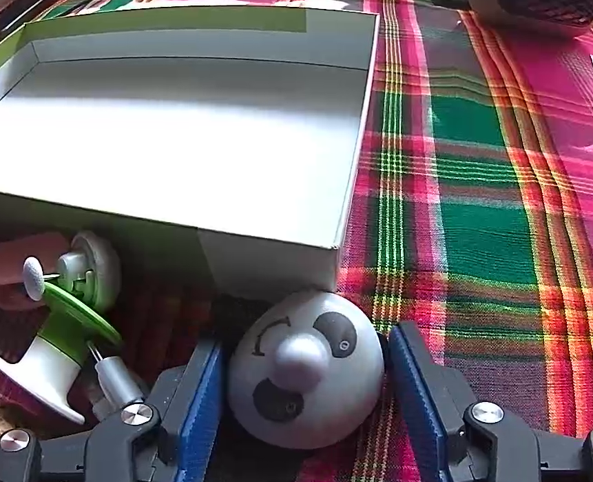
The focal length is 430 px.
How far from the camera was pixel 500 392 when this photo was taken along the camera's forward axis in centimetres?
11.6

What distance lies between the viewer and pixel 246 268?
0.401 ft

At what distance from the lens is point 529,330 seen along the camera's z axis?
0.127 m

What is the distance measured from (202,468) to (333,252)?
2.40 inches

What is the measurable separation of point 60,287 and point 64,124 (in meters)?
0.130

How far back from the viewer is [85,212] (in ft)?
0.385

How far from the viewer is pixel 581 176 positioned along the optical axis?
0.170m

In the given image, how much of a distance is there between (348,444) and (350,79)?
0.173m

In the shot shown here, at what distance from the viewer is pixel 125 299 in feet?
0.459

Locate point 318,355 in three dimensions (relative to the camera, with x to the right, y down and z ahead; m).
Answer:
(0.005, 0.028, 0.101)

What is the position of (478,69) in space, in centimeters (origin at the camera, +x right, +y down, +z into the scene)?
(10.9, -10.2, 22.4)

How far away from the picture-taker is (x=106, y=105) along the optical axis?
0.207 meters

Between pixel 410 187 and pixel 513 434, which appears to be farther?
pixel 410 187

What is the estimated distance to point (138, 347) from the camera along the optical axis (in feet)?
0.423

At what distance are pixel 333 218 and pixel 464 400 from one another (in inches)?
3.50

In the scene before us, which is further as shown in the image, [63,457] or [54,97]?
[54,97]

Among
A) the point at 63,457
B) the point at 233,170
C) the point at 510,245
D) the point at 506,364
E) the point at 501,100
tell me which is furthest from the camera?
the point at 501,100
